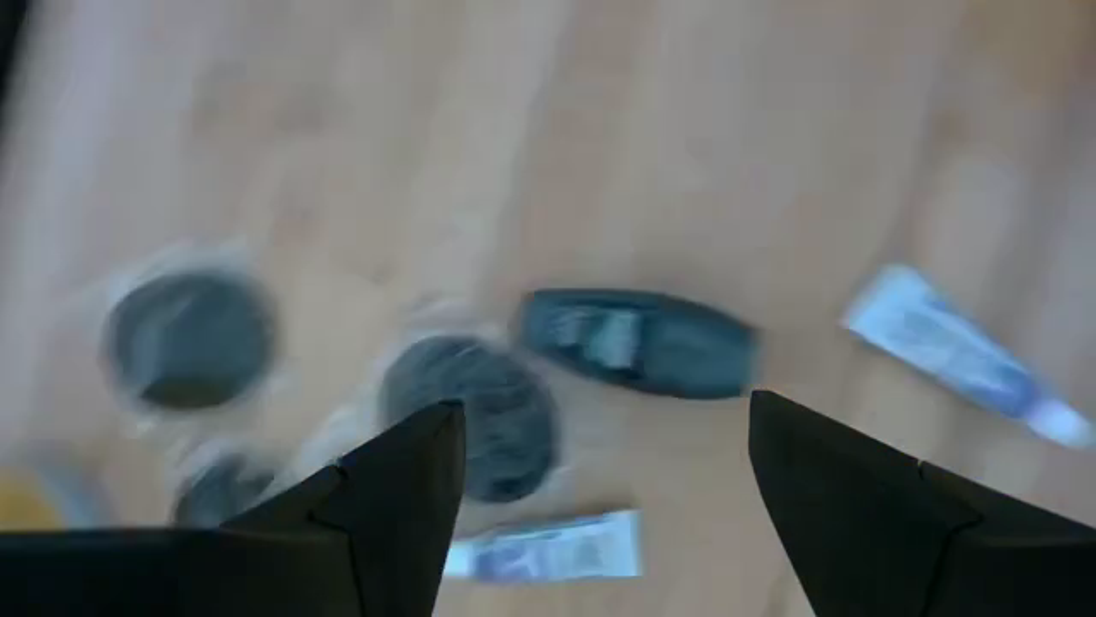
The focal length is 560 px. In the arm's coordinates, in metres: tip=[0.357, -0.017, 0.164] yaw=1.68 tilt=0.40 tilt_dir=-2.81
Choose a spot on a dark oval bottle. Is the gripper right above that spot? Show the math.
Dark oval bottle: at (637, 343)
Going straight down, the gripper lands at: (606, 369)
Error right in the picture ≈ 0.014 m
Error up in the picture ≈ 0.012 m
Picture right, in the arm's axes = (cos(yaw), sin(yaw)) = (cos(1.68), sin(1.68)) = (-0.109, 0.994)
Picture up, in the arm's axes = (-sin(yaw), cos(yaw)) = (-0.994, -0.109)
Move = error right × picture right + error up × picture up = 0.014 × (-0.109, 0.994) + 0.012 × (-0.994, -0.109) = (-0.013, 0.013) m
New position = tip + move = (0.357, -0.017) + (-0.013, 0.013) = (0.344, -0.004) m
Distance to move = √((-0.013)² + 0.013²) = 0.018 m
Lined up (within 0.02 m)? 0.018 < 0.02, so yes
